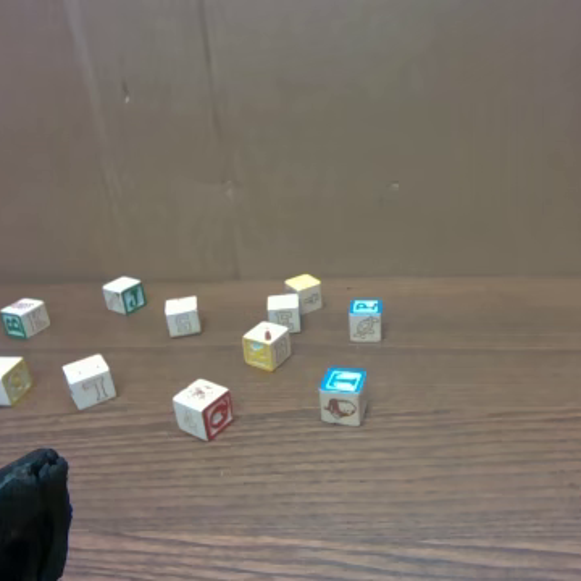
will need to grip the wooden cube at 202,402, how wide is it
(A) 0.044 meters
(B) 0.085 meters

A

Let me check the distance from the wooden cube at 202,402 to the green-faced cube at 123,291.
(A) 0.532 meters
(B) 0.362 meters
(C) 0.167 meters
(D) 0.246 meters

D

What distance is the wooden cube at 202,402 from the camera at?
(A) 0.680 meters
(B) 0.211 meters
(C) 0.378 meters

C

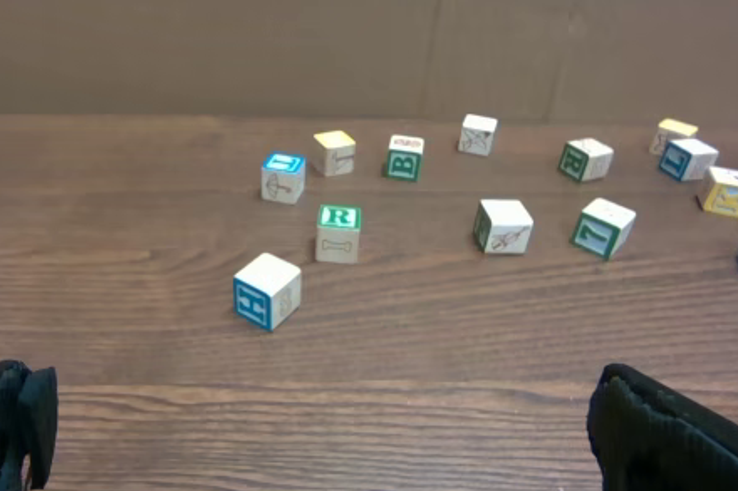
will need to grip the pale wooden cube at 269,279, how wide is it
(A) 0.067 meters
(B) 0.044 meters
(C) 0.101 meters

B

Let me check the distance from the half-hidden cube at 604,227 to the pale wooden cube at 269,279.
(A) 0.255 meters
(B) 0.124 meters
(C) 0.060 meters
(D) 0.029 meters

A

What distance is the half-hidden cube at 604,227 from the camera at?
(A) 0.696 meters
(B) 0.399 meters

B

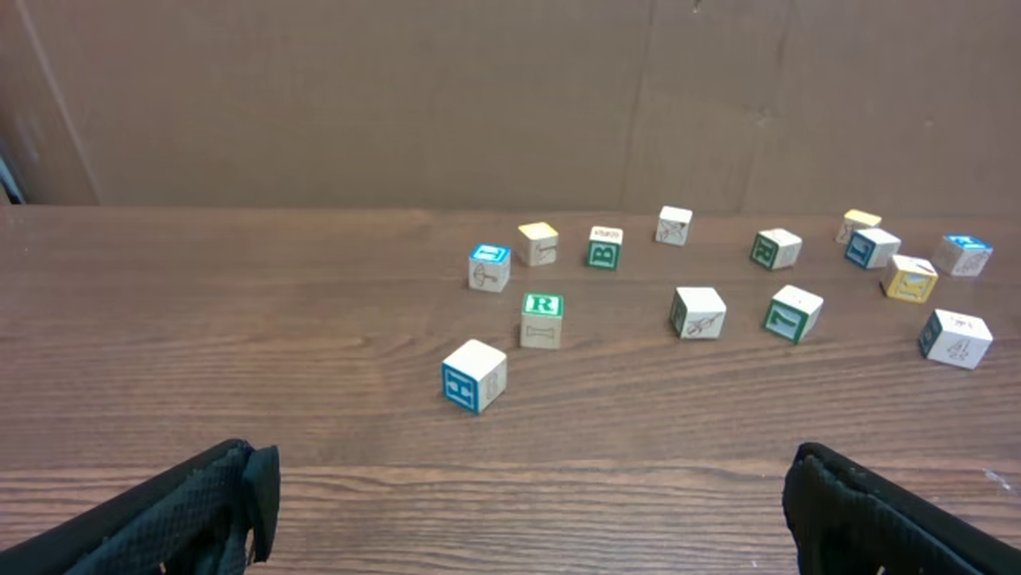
Let me check the distance from the half-hidden cube at 795,305 to the pale wooden cube at 473,369.
(A) 0.259 meters
(B) 0.118 meters
(C) 0.054 meters

A

What distance is the half-hidden cube at 795,305 from the camera at?
(A) 0.805 meters
(B) 0.400 meters
(C) 0.099 meters
(D) 0.199 meters

B

